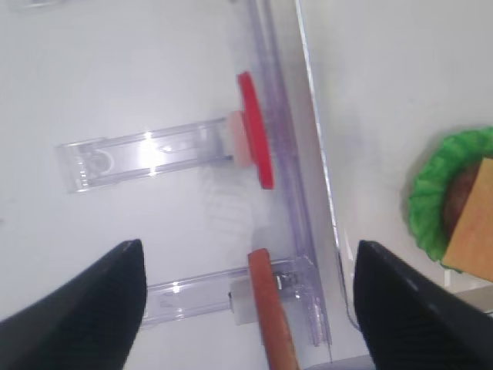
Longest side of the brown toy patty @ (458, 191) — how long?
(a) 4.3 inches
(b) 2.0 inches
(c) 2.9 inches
b
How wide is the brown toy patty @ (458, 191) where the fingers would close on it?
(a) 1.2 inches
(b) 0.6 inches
b
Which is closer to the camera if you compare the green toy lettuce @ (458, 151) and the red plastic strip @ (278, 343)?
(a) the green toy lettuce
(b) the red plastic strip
b
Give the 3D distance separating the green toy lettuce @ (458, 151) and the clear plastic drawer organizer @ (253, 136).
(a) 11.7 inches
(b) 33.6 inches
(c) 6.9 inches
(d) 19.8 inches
c
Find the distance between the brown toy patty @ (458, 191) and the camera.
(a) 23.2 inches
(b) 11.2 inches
b
